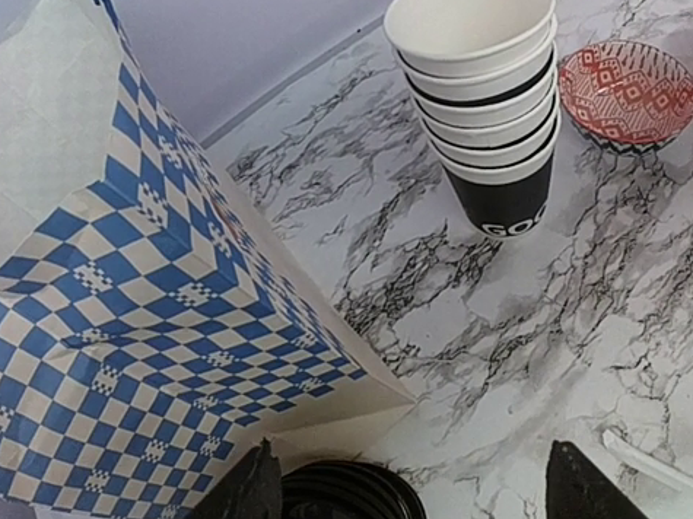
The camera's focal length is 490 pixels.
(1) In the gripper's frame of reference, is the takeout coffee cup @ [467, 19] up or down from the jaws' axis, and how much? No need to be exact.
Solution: up: 8 cm
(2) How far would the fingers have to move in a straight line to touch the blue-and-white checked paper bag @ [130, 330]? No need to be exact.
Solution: 12 cm
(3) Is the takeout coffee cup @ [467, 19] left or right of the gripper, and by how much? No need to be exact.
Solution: right: 3 cm
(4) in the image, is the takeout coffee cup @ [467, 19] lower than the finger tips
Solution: no
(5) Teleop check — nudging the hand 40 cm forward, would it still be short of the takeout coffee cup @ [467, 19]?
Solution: no
